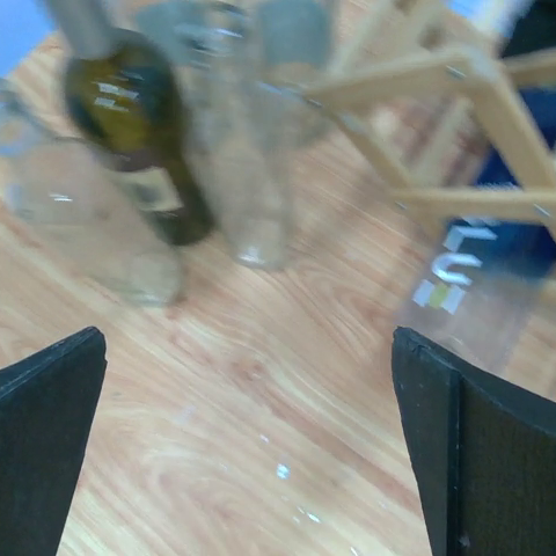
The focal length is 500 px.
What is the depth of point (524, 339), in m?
0.42
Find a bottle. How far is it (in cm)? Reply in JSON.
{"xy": [79, 213], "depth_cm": 27.4}
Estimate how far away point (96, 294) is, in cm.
45.7
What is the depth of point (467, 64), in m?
0.23
